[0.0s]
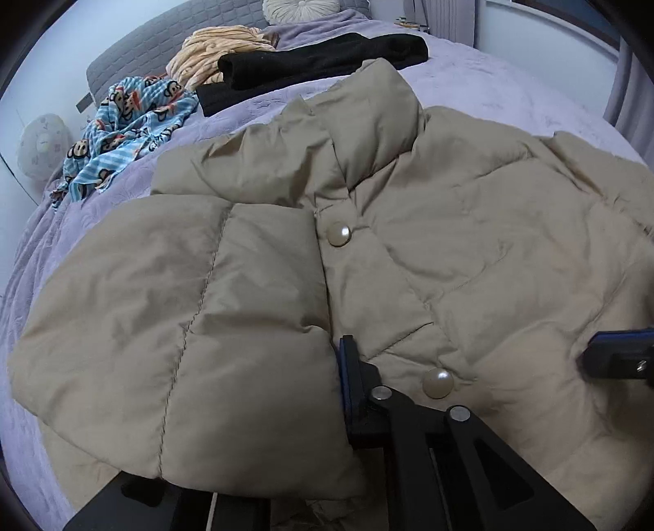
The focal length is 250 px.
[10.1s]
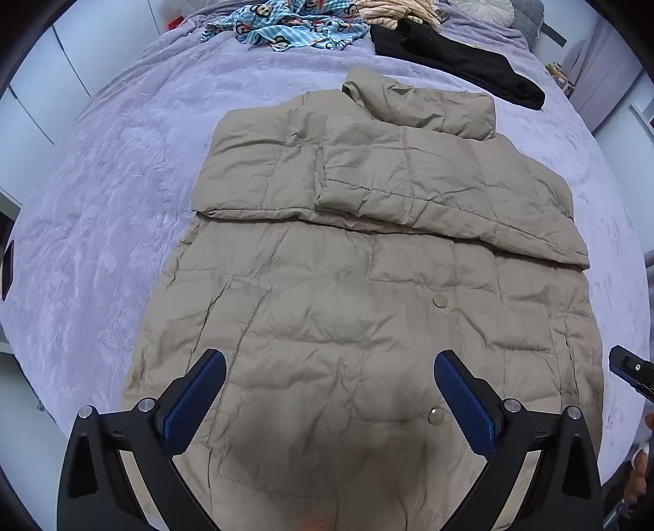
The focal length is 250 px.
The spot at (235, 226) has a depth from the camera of 230 mm.
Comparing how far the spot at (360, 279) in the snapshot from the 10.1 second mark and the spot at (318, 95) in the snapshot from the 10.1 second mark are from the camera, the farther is the spot at (318, 95) in the snapshot from the 10.1 second mark.
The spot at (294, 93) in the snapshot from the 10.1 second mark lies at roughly 325 mm from the camera.
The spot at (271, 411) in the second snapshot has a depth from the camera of 168 mm.
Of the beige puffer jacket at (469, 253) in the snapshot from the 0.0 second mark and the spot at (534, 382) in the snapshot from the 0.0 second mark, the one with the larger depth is the beige puffer jacket at (469, 253) in the snapshot from the 0.0 second mark.
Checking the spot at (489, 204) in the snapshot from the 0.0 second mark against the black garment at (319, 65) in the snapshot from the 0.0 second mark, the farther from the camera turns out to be the black garment at (319, 65) in the snapshot from the 0.0 second mark.
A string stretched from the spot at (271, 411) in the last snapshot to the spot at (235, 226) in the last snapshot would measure 169 mm.
